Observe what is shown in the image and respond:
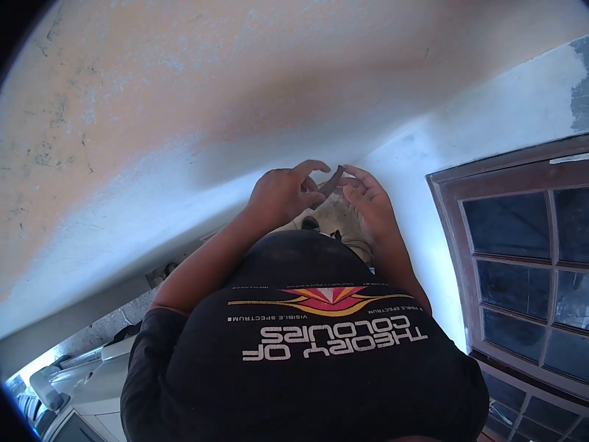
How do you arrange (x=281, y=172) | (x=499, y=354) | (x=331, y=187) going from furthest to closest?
(x=499, y=354) > (x=331, y=187) > (x=281, y=172)

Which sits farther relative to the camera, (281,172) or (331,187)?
(331,187)

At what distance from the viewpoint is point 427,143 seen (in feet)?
2.048

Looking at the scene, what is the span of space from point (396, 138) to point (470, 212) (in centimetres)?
37.9

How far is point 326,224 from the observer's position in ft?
4.531

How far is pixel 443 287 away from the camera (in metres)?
0.797

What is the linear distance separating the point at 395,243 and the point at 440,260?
0.633 meters

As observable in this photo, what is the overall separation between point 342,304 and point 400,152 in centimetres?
75.8

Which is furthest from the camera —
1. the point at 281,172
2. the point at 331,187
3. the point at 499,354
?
the point at 499,354

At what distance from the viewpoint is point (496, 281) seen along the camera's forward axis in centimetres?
53.6

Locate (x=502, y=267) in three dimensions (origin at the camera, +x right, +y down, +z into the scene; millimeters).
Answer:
(687, 151, 507)

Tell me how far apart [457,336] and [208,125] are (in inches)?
49.82

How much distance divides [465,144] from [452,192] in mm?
189

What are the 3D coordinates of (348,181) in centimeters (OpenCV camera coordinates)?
(9.2, -6.8, 38.3)

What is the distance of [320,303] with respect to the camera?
0.220 m

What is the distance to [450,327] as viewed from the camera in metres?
0.826

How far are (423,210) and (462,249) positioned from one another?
225mm

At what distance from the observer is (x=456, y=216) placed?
2.104ft

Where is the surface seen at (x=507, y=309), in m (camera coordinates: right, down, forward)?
(0.749, 0.311, 0.489)

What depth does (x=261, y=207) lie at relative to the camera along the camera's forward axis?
1.024 ft

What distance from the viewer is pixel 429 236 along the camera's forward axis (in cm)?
80.4

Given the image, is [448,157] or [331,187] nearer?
[331,187]
